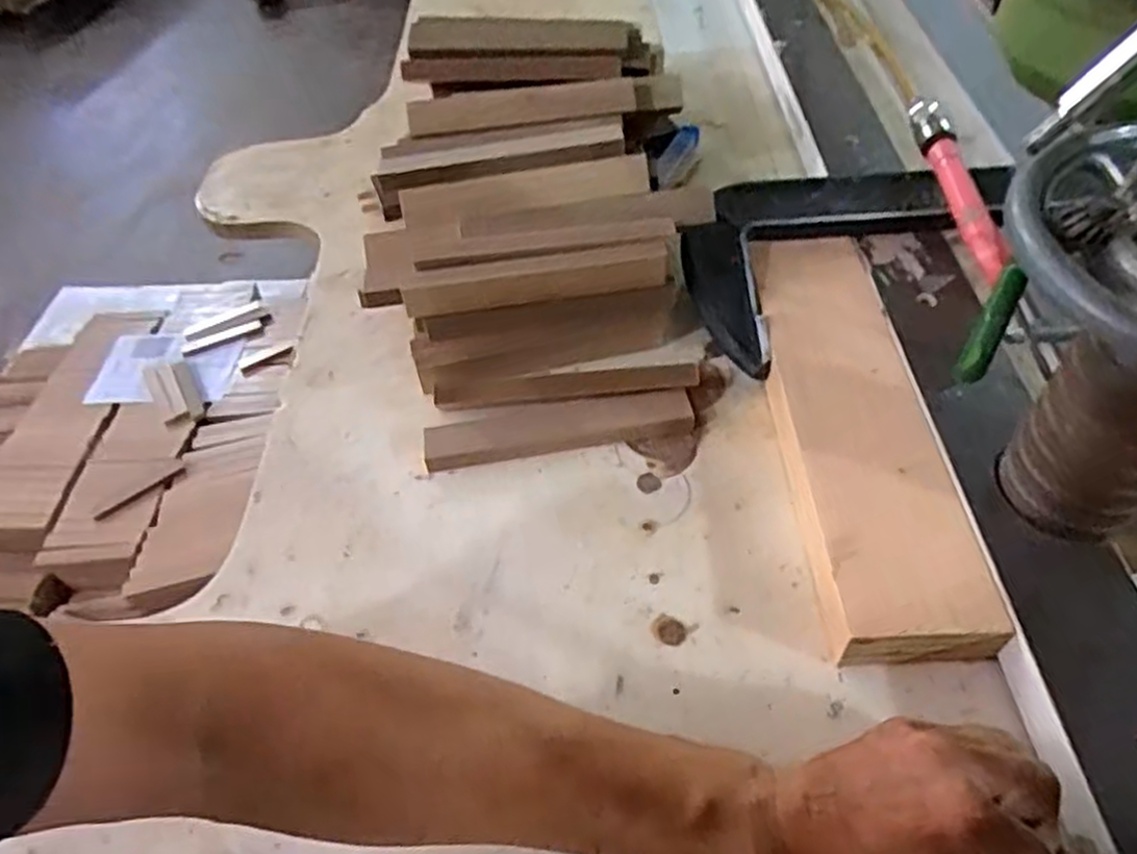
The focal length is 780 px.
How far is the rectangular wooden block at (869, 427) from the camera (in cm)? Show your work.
Opposite edges: (821, 238), (926, 659)
Real size ≈ 27.3 cm
Apparent size = √((926 - 821)² + (659 - 238)²) = 434 px
Distance = focal length · real size / apparent size = 780 · 27.3 / 434 = 49.1 cm
